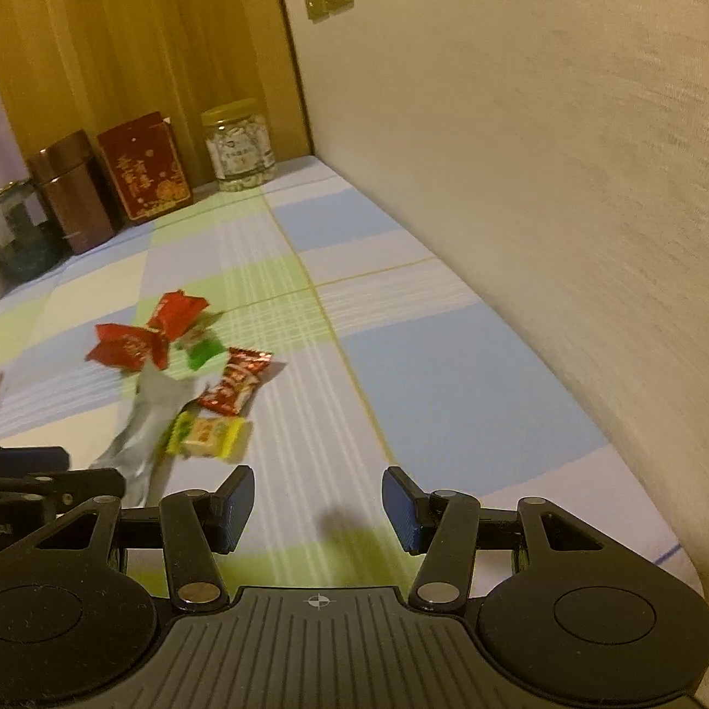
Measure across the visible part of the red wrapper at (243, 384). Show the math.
Physical size ≈ 2.5 cm
Endpoints: (223, 372), (254, 391)
Size in pixels = √((254 - 223)² + (391 - 372)²) = 36 px
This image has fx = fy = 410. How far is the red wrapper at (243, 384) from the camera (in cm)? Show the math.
Depth = focal length × physical size / size in pixels = 410 × 2.5 / 36 = 28.5 cm
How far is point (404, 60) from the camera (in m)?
0.263
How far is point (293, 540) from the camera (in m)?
0.197
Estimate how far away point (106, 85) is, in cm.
48.3
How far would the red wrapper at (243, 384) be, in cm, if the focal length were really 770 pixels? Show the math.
Depth = focal length × physical size / size in pixels = 770 × 2.5 / 36 = 53.5 cm
